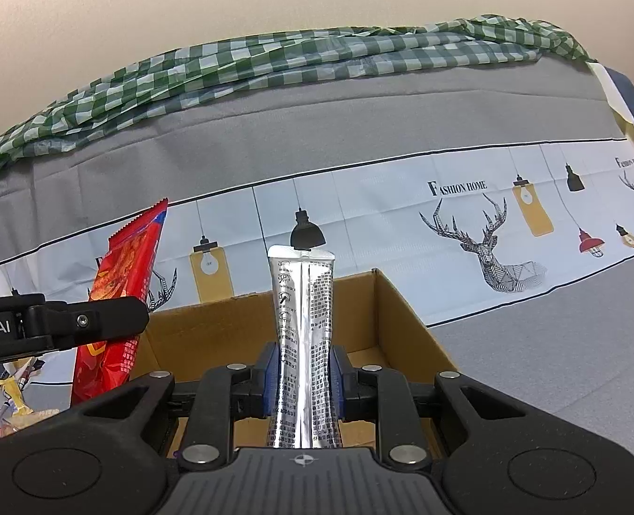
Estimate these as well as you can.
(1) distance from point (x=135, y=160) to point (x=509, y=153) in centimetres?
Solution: 72.1
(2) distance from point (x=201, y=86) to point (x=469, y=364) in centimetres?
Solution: 59.9
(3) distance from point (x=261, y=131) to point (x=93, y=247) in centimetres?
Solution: 36.4
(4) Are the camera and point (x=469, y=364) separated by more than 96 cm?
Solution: No
